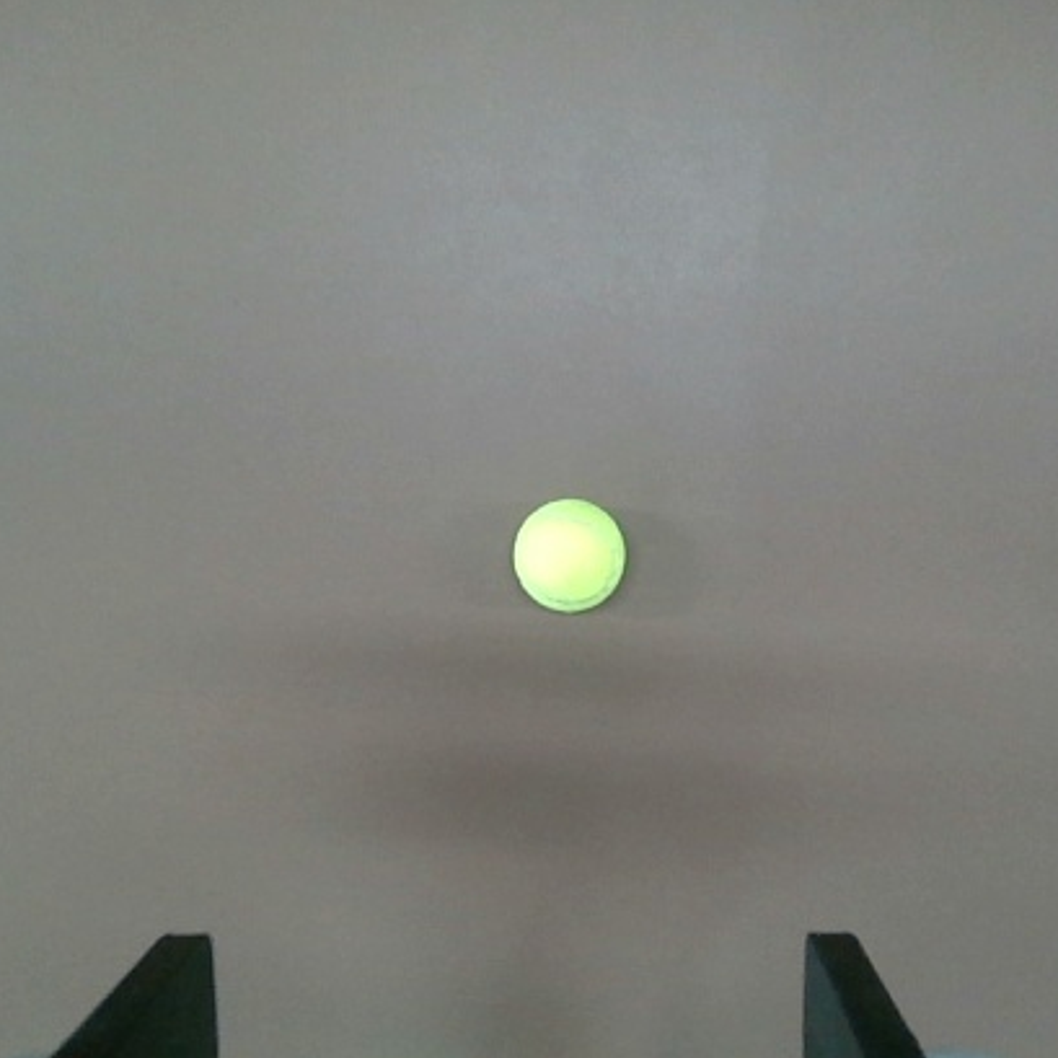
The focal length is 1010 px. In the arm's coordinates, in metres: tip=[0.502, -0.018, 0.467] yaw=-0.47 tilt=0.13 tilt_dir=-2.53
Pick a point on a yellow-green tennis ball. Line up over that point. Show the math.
Yellow-green tennis ball: at (572, 549)
Spot straight below the gripper: (603, 534)
Gap right in the image ≈ -0.018 m
Gap up in the image ≈ -0.007 m
Image right, in the arm's axes = (cos(yaw), sin(yaw)) = (cos(-0.47), sin(-0.47)) = (0.892, -0.453)
Image up, in the arm's axes = (-sin(yaw), cos(yaw)) = (0.453, 0.892)
Move = gap right * image right + gap up * image up = -0.018 * (0.892, -0.453) + (-0.007) * (0.453, 0.892) = (-0.019, 0.002) m
New position = tip + move = (0.502, -0.018) + (-0.019, 0.002) = (0.483, -0.016) m
Distance to move = sqrt((-0.019)^2 + 0.002^2) = 0.019 m
Lined up to begin with (within 0.02 m)? 0.019 < 0.02, so yes
